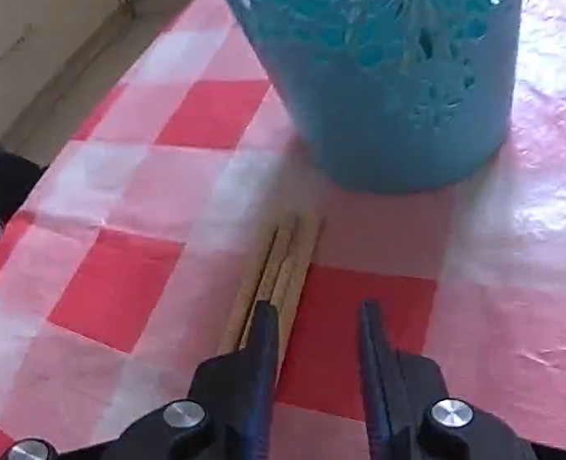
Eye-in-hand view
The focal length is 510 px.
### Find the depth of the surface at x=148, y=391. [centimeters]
18.9cm.

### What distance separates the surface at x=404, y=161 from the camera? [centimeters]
19.3cm.

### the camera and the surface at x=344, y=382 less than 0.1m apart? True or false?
False.

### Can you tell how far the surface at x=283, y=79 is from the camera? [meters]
0.184m.

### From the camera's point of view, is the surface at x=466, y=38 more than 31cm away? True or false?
False.

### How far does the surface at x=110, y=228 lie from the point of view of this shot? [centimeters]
25.1cm.

